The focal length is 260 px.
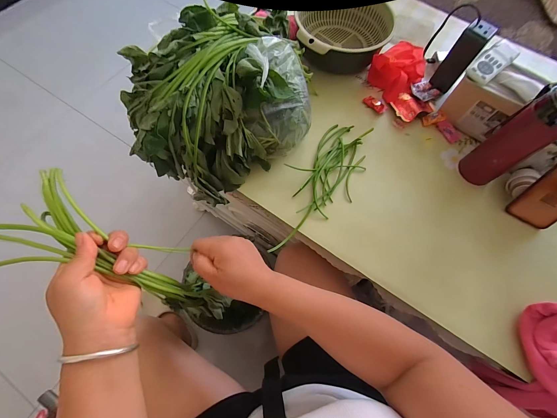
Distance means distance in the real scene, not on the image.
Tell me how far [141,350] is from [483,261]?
1.996ft

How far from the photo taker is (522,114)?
0.413 meters

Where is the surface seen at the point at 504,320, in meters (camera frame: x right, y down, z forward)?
(0.386, 0.192, 0.440)

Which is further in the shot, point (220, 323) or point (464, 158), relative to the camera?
point (220, 323)

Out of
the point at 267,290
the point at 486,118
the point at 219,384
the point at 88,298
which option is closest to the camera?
the point at 88,298

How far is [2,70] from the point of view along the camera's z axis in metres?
1.508

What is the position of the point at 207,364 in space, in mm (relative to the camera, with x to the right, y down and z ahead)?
(-125, 274, 456)

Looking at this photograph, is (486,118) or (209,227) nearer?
(486,118)

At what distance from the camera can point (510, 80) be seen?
49.0cm

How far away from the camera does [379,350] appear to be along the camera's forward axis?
0.997ft

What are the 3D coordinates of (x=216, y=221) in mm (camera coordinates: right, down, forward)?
(-238, 49, 1005)

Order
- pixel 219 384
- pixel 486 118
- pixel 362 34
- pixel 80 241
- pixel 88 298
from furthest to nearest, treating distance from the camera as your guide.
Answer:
pixel 362 34, pixel 486 118, pixel 219 384, pixel 80 241, pixel 88 298

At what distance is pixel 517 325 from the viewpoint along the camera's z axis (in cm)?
41.5

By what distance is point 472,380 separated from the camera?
0.263 meters

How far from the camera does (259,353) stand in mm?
940

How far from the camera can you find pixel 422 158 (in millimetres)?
556

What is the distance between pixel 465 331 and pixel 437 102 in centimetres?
49.3

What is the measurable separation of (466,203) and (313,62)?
1.499 feet

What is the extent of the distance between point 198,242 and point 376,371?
0.890ft

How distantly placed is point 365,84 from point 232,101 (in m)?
0.381

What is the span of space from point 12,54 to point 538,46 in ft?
8.475

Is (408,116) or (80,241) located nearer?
(80,241)

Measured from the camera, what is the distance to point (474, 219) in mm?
503
